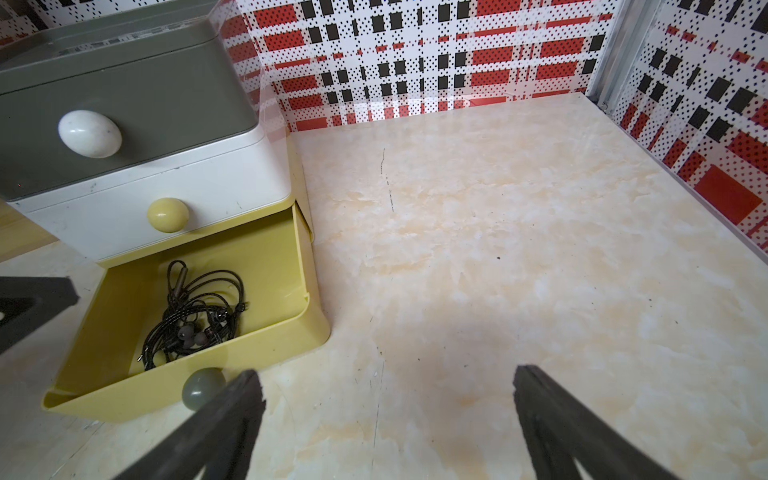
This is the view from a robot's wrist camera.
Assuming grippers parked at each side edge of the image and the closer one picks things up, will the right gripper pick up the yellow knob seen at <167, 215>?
no

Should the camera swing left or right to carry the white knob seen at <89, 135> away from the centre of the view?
right

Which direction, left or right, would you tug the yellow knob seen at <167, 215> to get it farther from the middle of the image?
left

